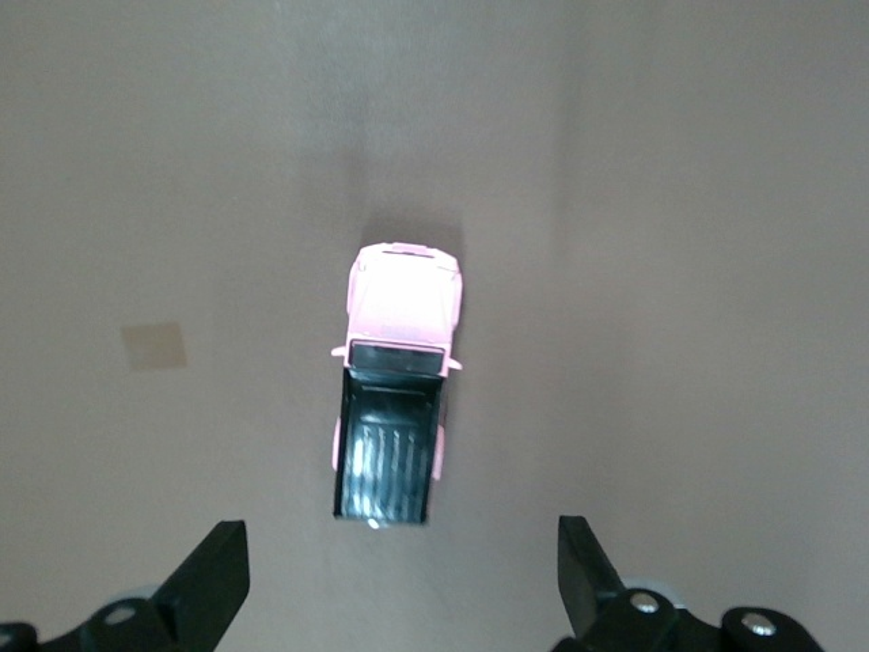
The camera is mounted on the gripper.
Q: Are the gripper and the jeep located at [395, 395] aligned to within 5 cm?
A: Yes.
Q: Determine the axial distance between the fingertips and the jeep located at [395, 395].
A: In the pointing direction, the distance still to close between the jaws and the jeep located at [395, 395] is 0.065 m.
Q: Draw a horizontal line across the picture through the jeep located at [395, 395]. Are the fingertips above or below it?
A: The fingertips appear below the jeep located at [395, 395] in the picture.
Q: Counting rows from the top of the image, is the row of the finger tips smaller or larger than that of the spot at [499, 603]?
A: The row number is smaller for the finger tips.
